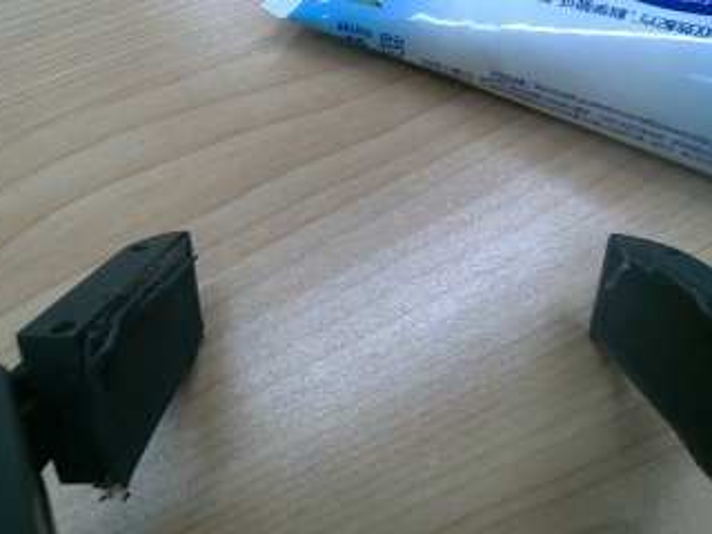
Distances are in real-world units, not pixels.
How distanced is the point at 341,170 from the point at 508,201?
42 mm

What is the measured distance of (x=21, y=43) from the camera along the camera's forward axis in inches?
5.44

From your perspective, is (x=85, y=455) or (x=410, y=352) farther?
(x=410, y=352)

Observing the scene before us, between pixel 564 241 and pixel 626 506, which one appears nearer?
pixel 626 506

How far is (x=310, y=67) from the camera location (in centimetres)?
13.4

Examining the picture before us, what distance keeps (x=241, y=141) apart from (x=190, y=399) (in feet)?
0.211

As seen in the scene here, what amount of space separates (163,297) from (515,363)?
7.0 centimetres

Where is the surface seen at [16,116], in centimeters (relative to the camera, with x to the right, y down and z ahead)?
(-8.8, -3.9, 12.7)

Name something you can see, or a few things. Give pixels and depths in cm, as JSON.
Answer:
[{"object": "tube", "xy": [608, 76], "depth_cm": 10.6}]

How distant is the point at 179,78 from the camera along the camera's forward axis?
13.2 centimetres

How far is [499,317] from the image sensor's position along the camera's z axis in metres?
0.105

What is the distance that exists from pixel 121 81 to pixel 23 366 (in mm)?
97

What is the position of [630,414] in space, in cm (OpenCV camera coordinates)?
(5.6, 3.0, 9.7)

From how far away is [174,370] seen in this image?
0.085 meters

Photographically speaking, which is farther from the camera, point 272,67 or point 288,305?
point 272,67

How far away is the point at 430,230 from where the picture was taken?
0.114 m

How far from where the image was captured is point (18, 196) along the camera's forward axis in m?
0.118

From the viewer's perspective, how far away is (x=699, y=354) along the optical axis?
0.065 meters
